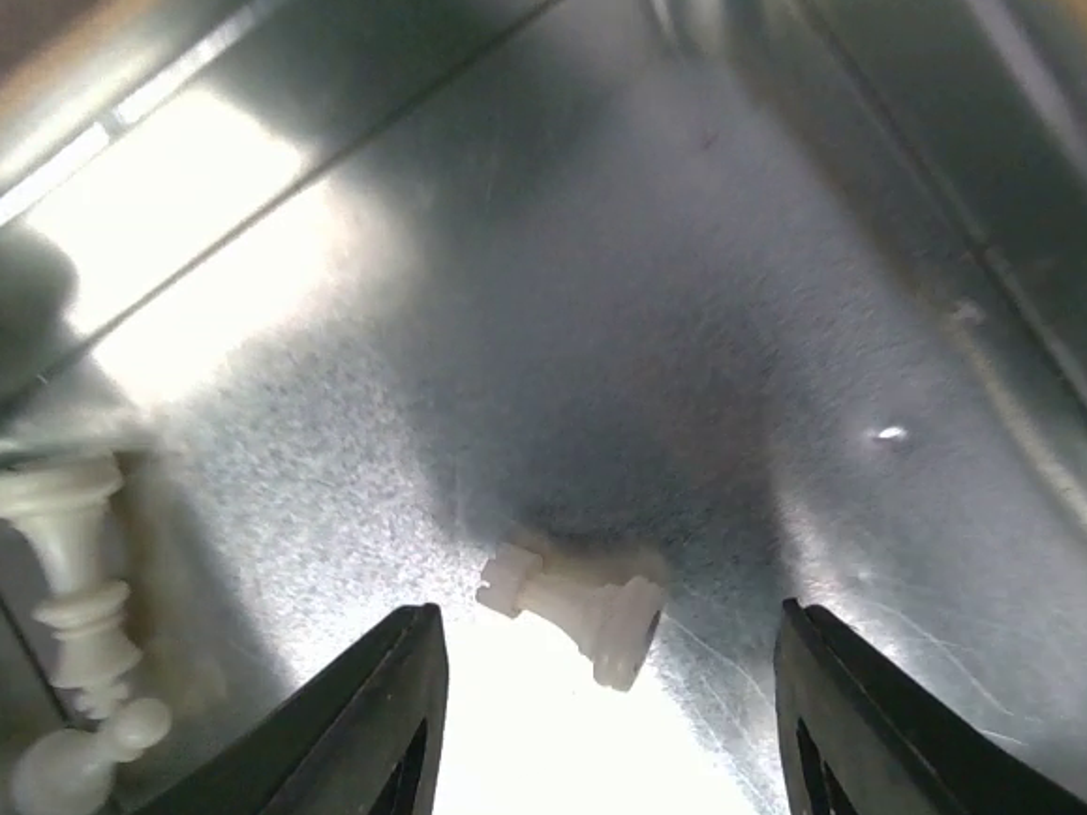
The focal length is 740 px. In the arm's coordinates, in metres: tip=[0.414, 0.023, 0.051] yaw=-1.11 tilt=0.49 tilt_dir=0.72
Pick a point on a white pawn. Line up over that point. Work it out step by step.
White pawn: pixel (64, 774)
Where the gripper would land: (629, 598)
Error right in the picture ~ -0.097 m
Error up in the picture ~ -0.032 m
Picture right, in the arm's axes = (cos(yaw), sin(yaw)) = (cos(-1.11), sin(-1.11)) = (0.445, -0.896)
Picture up, in the arm's axes = (-sin(yaw), cos(yaw)) = (0.896, 0.445)
Move = error right * picture right + error up * picture up = -0.097 * (0.445, -0.896) + (-0.032) * (0.896, 0.445) = (-0.072, 0.073) m
New position = tip + move = (0.414, 0.023) + (-0.072, 0.073) = (0.342, 0.096) m
Length of the move = sqrt((-0.072)**2 + 0.073**2) = 0.103 m
Lined up already (within 0.02 m)? 0.103 >= 0.02, so no
